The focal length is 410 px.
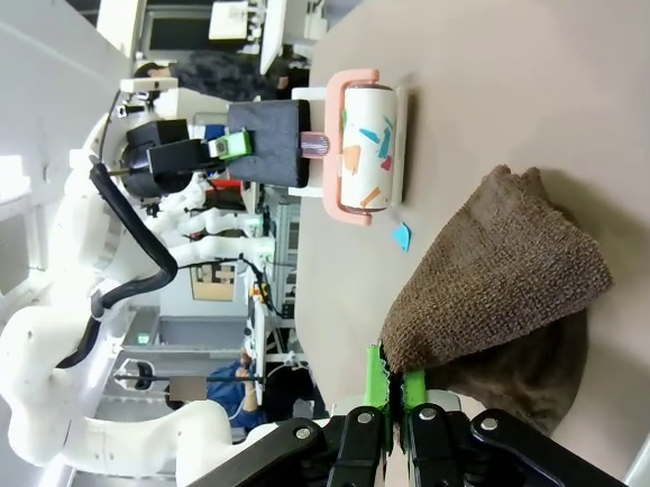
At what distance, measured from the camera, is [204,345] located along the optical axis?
518.1cm

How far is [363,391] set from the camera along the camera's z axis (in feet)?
1.457

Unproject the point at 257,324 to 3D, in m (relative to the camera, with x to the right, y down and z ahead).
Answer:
(-0.390, 0.472, 2.327)

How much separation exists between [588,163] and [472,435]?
14.0 centimetres

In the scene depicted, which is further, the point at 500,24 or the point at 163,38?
the point at 163,38

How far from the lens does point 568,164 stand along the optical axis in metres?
0.174

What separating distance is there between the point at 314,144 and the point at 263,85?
179.1 cm

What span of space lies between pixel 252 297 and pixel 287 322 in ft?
0.969

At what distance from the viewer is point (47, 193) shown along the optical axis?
9.278ft

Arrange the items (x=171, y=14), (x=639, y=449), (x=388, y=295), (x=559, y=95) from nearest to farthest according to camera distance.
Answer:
(x=639, y=449)
(x=559, y=95)
(x=388, y=295)
(x=171, y=14)

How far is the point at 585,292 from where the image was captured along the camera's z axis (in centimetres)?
11.8

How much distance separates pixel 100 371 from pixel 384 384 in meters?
4.740

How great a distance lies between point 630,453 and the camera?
0.121 m

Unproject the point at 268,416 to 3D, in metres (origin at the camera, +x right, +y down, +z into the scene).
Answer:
(-0.333, 1.039, 2.296)

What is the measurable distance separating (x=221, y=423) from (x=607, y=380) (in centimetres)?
72.7

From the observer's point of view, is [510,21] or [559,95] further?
[510,21]

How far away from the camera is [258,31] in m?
4.000

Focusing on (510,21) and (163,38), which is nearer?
(510,21)

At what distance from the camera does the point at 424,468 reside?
7.9cm

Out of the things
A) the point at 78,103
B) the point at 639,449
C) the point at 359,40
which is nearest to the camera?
the point at 639,449

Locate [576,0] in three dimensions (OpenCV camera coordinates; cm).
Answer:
(12.7, -12.2, 15.2)

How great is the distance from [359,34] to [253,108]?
0.205 meters

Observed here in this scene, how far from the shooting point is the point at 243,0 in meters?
5.027
